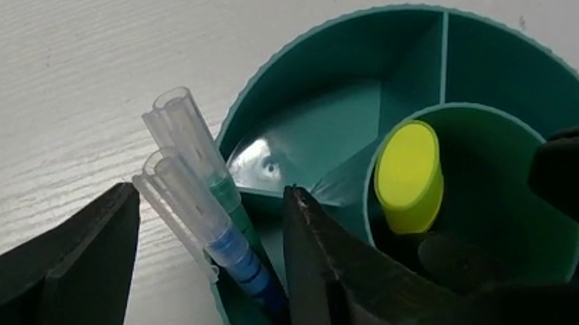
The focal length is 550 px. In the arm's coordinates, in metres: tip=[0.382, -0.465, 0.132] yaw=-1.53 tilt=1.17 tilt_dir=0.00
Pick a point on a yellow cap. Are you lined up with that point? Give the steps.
Yellow cap: at (408, 168)
Spot straight below the gripper: (208, 196)
Error right in the image ≈ 0.052 m
Error up in the image ≈ 0.007 m
Image right, in the arm's axes = (cos(yaw), sin(yaw)) = (cos(-1.53), sin(-1.53)) = (0.041, -0.999)
Image up, in the arm's axes = (-sin(yaw), cos(yaw)) = (0.999, 0.041)
Move = error right × image right + error up × image up = 0.052 × (0.041, -0.999) + 0.007 × (0.999, 0.041) = (0.009, -0.052) m
Goal = tip + move = (0.382, -0.465) + (0.009, -0.052) = (0.391, -0.517) m
Length of the move = √(0.009² + (-0.052)²) = 0.053 m
Lined up (within 0.02 m)? 0.053 ≥ 0.02, so no
